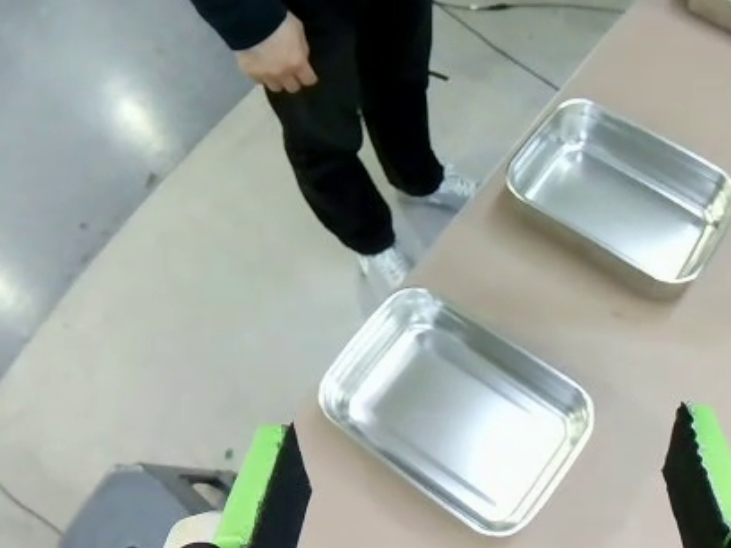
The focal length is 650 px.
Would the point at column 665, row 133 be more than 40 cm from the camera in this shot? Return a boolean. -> True
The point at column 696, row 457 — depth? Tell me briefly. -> 11.1 cm, roughly.
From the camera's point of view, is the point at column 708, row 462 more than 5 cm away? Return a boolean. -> True
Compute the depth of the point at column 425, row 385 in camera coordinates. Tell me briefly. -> Close to 52.2 cm.
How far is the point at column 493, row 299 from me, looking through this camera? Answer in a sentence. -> It's roughly 54.6 cm from the lens.
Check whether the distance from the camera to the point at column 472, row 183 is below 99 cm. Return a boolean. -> False
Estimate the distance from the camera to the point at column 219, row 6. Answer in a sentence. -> Its depth is about 70.4 cm.
